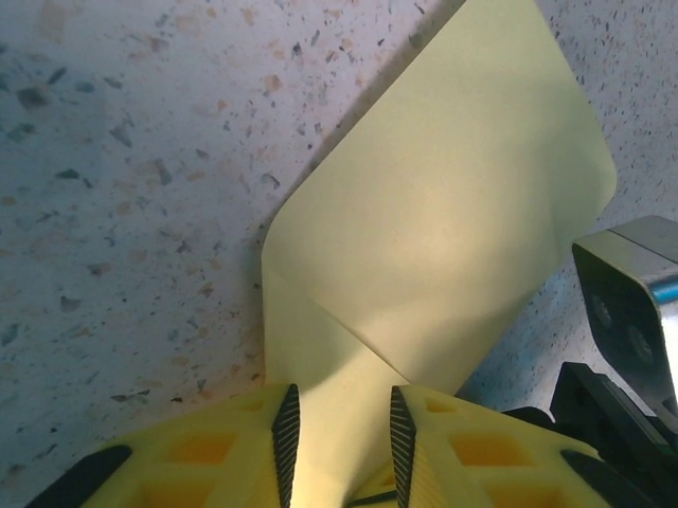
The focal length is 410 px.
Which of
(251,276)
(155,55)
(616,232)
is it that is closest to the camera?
(155,55)

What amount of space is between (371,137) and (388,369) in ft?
0.22

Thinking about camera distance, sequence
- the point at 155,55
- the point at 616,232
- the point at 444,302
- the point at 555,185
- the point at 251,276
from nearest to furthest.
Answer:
the point at 155,55 → the point at 251,276 → the point at 616,232 → the point at 444,302 → the point at 555,185

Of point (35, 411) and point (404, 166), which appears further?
point (404, 166)

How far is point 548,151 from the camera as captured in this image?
0.480 ft

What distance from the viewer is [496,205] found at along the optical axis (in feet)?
0.45

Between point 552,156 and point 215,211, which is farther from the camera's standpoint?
point 552,156

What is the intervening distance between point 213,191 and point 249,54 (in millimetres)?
27

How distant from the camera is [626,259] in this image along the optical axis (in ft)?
0.32

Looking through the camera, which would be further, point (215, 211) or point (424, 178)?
point (424, 178)

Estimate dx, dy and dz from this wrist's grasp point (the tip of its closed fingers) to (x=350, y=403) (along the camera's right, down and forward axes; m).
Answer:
(0.002, 0.009, 0.024)

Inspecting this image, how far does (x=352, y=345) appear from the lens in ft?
0.37

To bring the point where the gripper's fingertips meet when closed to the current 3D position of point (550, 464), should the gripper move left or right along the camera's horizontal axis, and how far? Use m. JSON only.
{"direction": "right", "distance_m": 0.029}

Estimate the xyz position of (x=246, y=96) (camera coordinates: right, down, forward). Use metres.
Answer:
(-0.018, -0.031, 0.080)

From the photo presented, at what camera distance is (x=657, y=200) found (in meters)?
0.25

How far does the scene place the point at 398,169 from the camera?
10.8 centimetres

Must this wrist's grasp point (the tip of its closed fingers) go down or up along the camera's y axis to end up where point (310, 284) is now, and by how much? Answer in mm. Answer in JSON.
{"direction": "up", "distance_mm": 27}

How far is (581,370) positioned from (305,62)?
0.14 meters

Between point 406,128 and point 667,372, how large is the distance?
83 mm

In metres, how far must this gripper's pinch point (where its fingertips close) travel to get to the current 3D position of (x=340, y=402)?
0.02

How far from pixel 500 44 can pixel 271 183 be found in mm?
84

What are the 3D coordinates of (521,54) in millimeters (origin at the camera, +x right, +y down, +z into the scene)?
(57, -62, 127)

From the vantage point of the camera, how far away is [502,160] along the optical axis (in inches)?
5.21

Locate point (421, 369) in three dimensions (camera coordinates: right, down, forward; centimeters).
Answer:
(2.7, 3.8, 13.4)

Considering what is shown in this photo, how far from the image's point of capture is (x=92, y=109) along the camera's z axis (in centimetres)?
6.5

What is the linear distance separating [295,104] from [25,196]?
0.168 ft

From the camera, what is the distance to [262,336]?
95 millimetres
